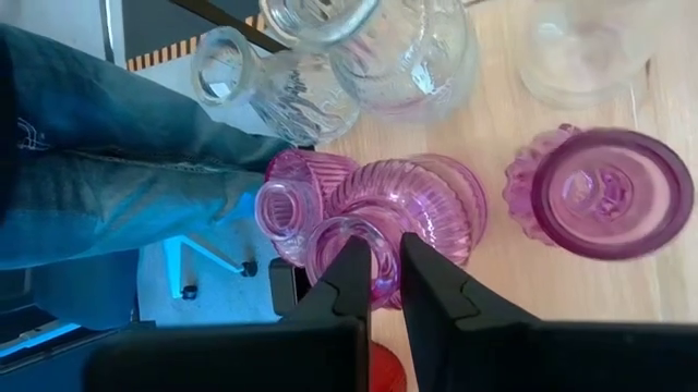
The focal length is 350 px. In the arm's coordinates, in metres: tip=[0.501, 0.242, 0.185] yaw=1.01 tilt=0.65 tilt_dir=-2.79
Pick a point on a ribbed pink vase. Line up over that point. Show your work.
Ribbed pink vase: at (406, 205)
Where the gripper would land: (381, 254)
Offset right in the picture ≈ 0.002 m
Offset up in the picture ≈ 0.015 m
Picture right, in the arm's axes = (cos(yaw), sin(yaw)) = (cos(1.01), sin(1.01)) = (0.532, 0.847)
Picture up, in the arm's axes = (-sin(yaw), cos(yaw)) = (-0.847, 0.532)
Move = offset right · picture right + offset up · picture up = 0.002 · (0.532, 0.847) + 0.015 · (-0.847, 0.532) = (-0.012, 0.010) m
New position = tip + move = (0.501, 0.242) + (-0.012, 0.010) = (0.489, 0.252) m
Length of the move = √((-0.012)² + 0.010²) = 0.016 m
Lined up already (within 0.02 m)? 0.016 < 0.02, so yes
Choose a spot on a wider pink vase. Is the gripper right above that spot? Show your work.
Wider pink vase: at (605, 194)
Where the gripper would land: (381, 254)
Offset right in the picture ≈ 0.060 m
Offset up in the picture ≈ 0.019 m
Picture right, in the arm's axes = (cos(yaw), sin(yaw)) = (cos(1.01), sin(1.01)) = (0.532, 0.847)
Picture up, in the arm's axes = (-sin(yaw), cos(yaw)) = (-0.847, 0.532)
Move = offset right · picture right + offset up · picture up = 0.060 · (0.532, 0.847) + 0.019 · (-0.847, 0.532) = (0.016, 0.061) m
New position = tip + move = (0.501, 0.242) + (0.016, 0.061) = (0.517, 0.303) m
Length of the move = √(0.016² + 0.061²) = 0.063 m
Lined up (within 0.02 m)? 0.063 ≥ 0.02, so no
